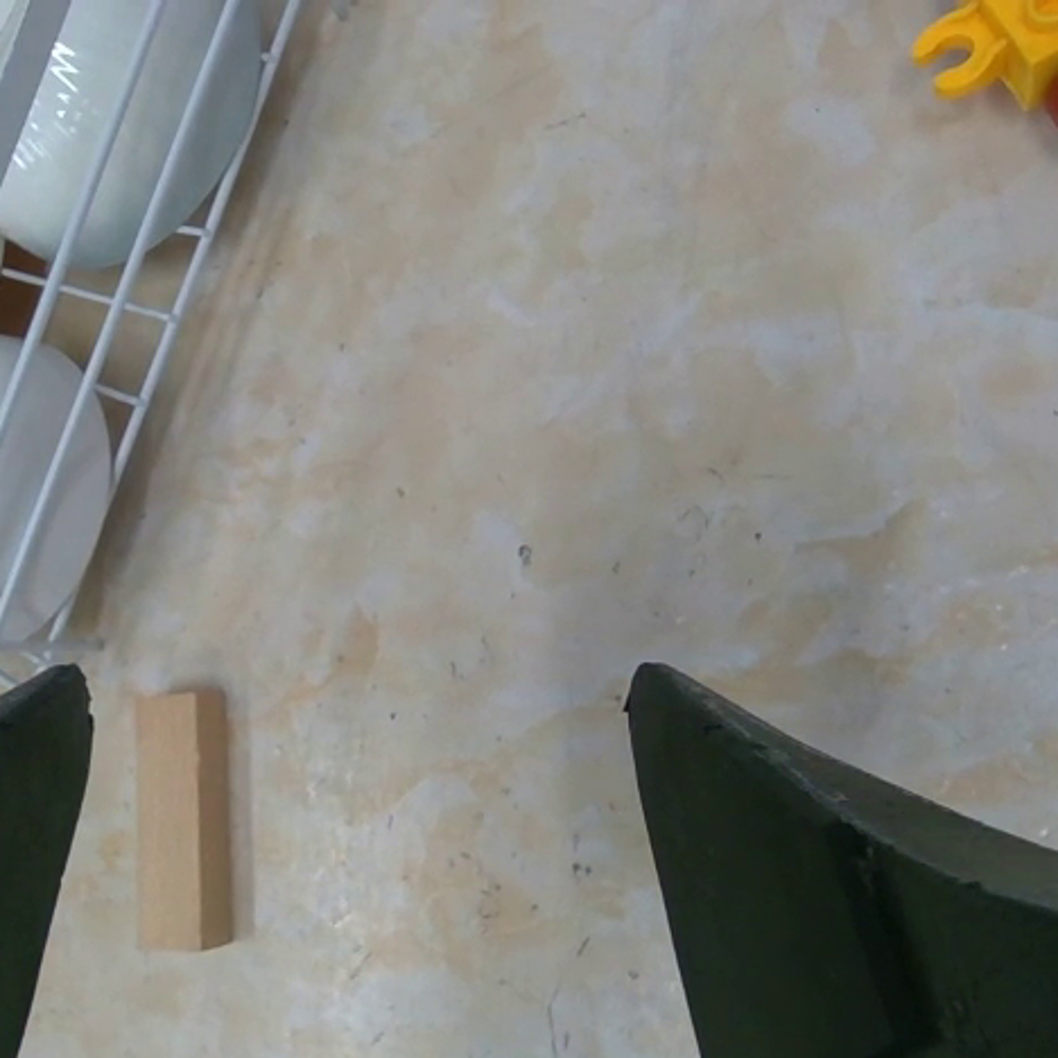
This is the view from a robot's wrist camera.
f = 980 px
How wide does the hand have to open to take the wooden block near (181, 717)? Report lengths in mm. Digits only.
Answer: 28
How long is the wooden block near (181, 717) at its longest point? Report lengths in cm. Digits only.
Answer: 7.4
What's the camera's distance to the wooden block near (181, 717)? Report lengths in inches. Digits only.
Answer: 11.7
